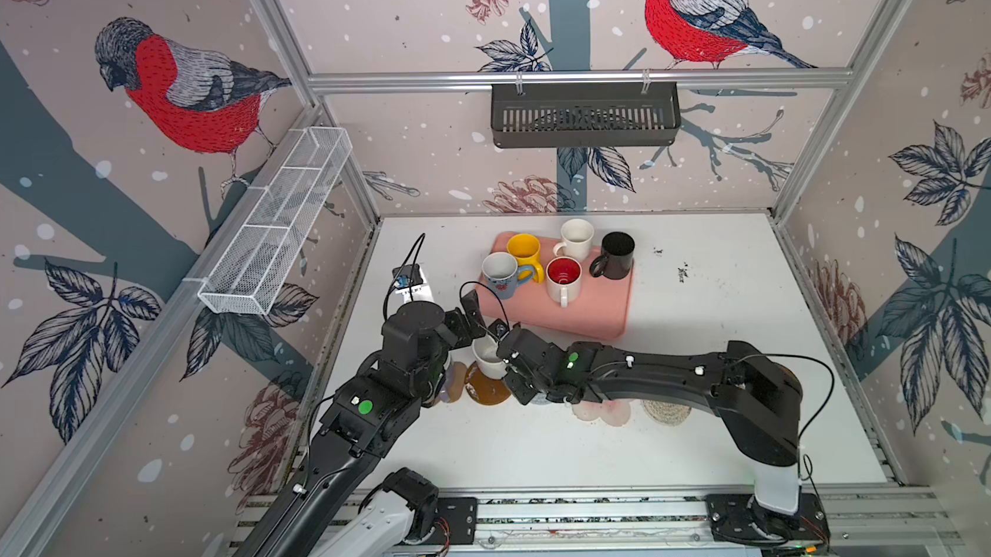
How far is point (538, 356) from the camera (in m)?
0.643
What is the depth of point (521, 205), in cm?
126.1
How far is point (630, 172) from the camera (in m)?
1.190
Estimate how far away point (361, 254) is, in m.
1.215
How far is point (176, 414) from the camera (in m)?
0.641
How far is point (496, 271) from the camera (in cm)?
104.2
